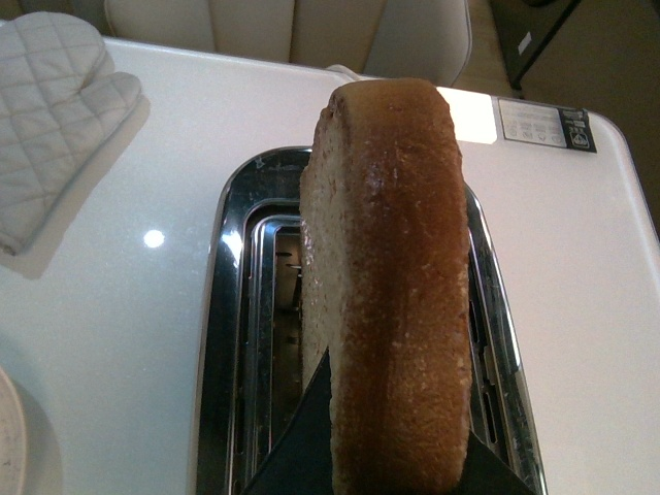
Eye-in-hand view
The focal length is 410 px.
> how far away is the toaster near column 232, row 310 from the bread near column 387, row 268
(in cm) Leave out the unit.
14.2
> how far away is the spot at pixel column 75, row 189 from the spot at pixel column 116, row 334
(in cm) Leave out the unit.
15.8
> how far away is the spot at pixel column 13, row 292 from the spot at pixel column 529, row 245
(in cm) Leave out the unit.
52.3
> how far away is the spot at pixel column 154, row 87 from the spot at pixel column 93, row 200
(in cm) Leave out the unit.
16.2
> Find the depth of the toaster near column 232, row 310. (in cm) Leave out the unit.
18.9
